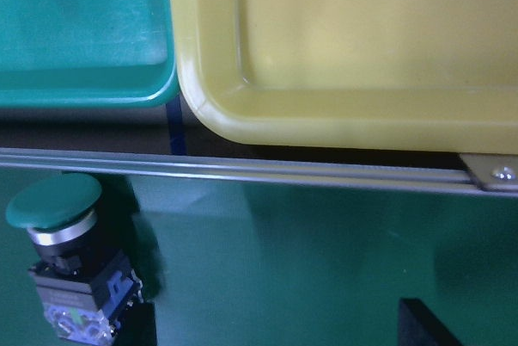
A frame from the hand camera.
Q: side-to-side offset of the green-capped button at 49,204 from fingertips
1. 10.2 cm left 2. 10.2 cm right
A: 1. 10.2 cm left
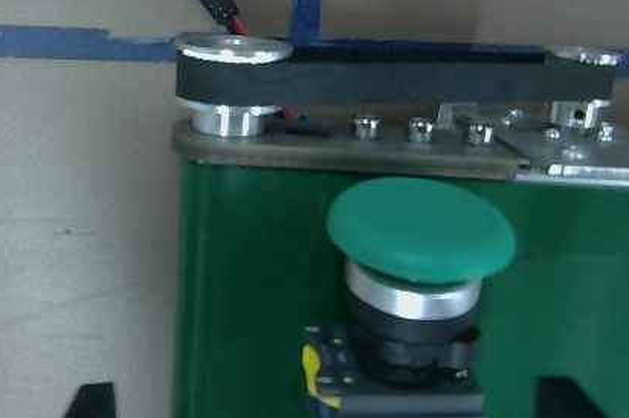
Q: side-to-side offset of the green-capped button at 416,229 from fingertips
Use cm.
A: 2.0 cm right
